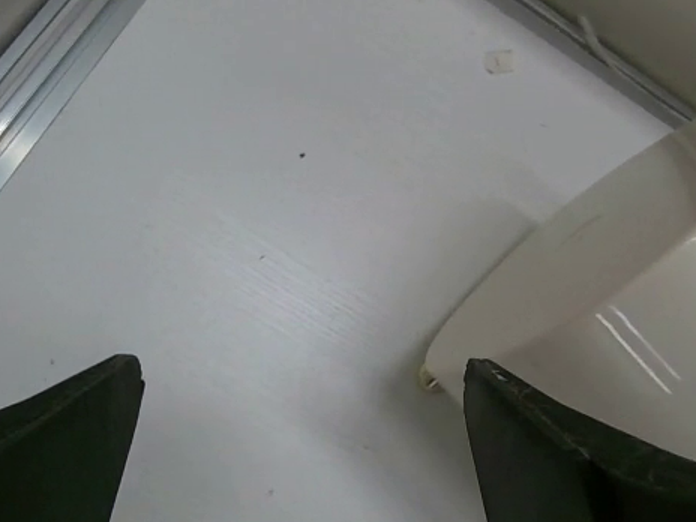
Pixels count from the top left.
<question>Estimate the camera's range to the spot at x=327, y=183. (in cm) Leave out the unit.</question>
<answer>45.8</answer>
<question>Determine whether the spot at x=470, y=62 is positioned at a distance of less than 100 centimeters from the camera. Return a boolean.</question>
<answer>true</answer>
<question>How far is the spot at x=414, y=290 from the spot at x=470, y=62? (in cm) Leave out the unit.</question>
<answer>21.7</answer>
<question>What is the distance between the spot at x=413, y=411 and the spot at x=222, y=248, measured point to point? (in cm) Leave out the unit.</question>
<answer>18.3</answer>
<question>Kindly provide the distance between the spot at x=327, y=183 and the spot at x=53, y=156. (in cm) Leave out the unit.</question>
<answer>19.7</answer>
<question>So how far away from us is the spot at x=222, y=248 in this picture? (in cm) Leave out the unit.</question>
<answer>42.0</answer>
